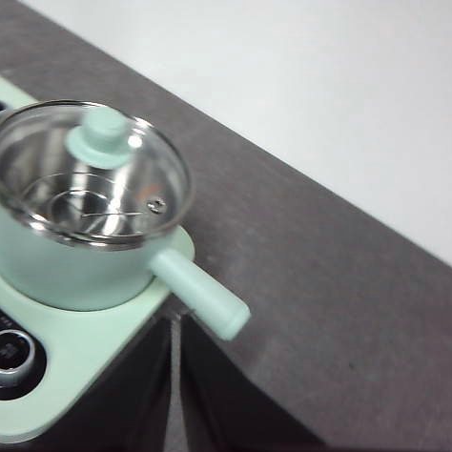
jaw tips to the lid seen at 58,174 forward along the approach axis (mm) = 261
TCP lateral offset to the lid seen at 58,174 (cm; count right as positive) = -10
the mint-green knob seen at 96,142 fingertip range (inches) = 8
